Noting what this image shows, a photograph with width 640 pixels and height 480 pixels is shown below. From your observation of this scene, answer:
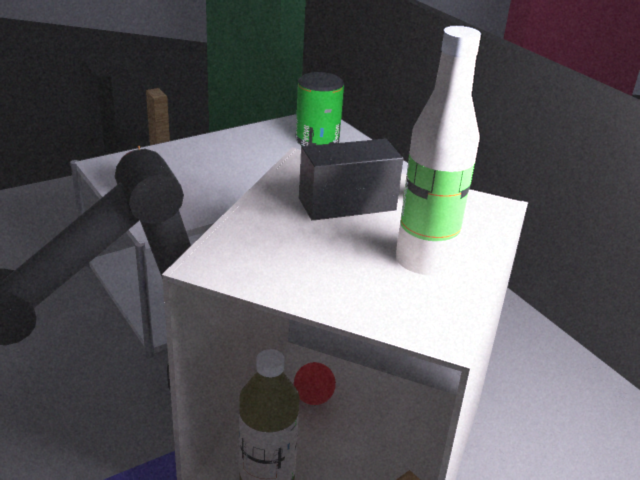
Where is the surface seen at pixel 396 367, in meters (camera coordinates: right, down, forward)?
(0.112, 0.186, 1.098)

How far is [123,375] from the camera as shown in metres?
1.052

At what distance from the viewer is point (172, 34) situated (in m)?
4.193

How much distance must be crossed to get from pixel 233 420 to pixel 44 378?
0.278 metres

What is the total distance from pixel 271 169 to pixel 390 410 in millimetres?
370

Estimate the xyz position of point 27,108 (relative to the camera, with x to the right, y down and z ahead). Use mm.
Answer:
(-1295, -582, 3326)

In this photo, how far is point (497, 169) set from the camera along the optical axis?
1.228m

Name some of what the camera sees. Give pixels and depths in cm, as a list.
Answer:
- can (319, 108): 119.5 cm
- box (349, 178): 78.8 cm

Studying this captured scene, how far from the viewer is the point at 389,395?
1038mm

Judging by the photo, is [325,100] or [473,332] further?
[325,100]

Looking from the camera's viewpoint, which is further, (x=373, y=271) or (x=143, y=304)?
(x=143, y=304)

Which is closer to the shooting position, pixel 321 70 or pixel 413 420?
pixel 413 420

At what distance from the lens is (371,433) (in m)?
0.979

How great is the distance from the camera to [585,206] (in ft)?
3.573

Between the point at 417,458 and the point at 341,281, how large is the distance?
0.348 m

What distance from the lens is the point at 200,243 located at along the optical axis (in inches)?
29.70

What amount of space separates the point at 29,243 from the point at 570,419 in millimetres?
925

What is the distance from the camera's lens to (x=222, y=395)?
0.919 m
